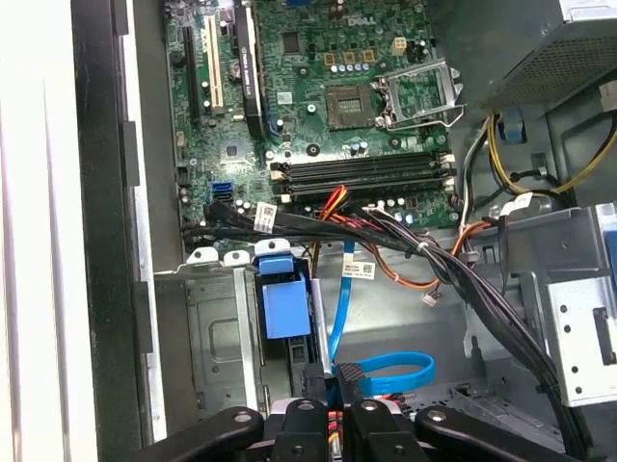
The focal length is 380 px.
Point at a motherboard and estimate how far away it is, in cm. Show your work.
Location: (328, 107)
Opposite edges: (173, 114), (461, 114)
Size in the image = 461 - 173 = 288 px
True size ≈ 25.2 cm
Distance = focal length · true size / size in the image = 380 · 25.2 / 288 = 33.2 cm
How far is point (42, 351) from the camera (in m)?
0.323
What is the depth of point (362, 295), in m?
0.345
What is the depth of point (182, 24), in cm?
34.3
